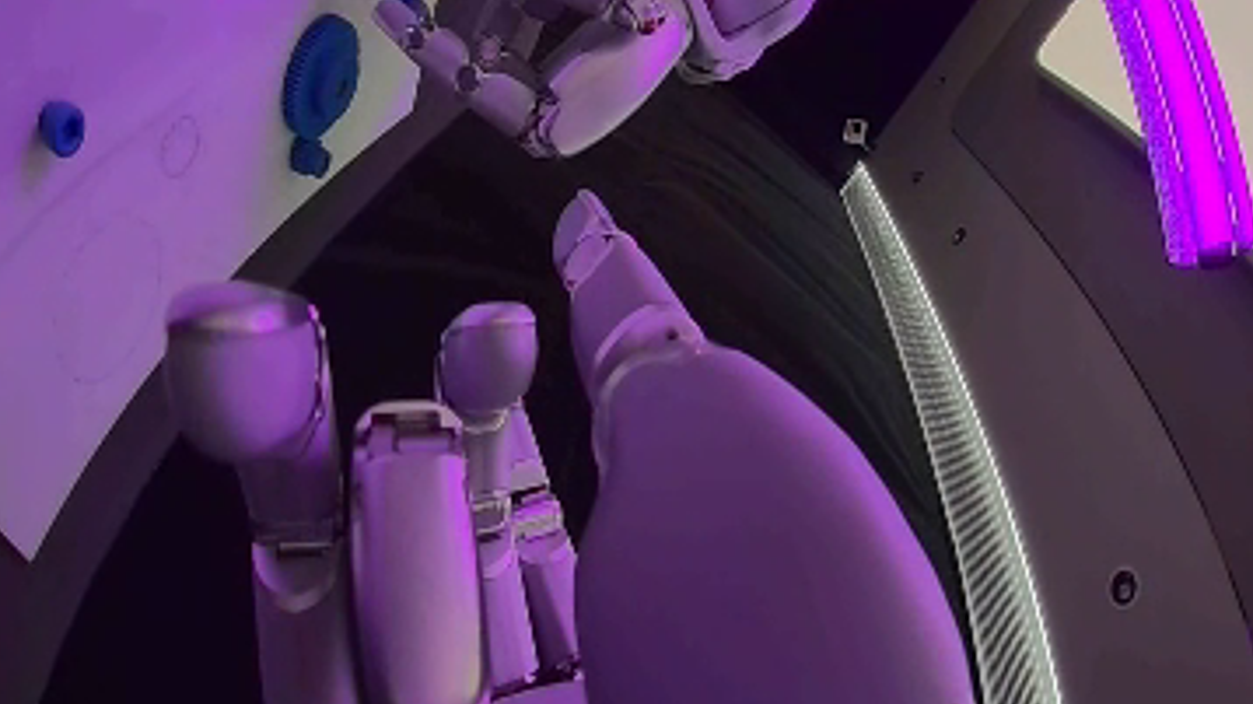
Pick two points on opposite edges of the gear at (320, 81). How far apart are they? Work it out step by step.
Real size ≈ 6.0 cm
Opposite edges: (312, 139), (330, 14)
Size in the image = √((330 - 312)² + (139 - 14)²) = 126 px
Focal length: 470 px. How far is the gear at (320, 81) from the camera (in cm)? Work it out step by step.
Distance = focal length · real size / size in the image = 470 · 6.0 / 126 = 22.4 cm
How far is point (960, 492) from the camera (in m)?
1.601
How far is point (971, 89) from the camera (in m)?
2.202
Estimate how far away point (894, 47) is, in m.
2.619
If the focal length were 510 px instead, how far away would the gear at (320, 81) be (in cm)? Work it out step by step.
Distance = focal length · real size / size in the image = 510 · 6.0 / 126 = 24.3 cm
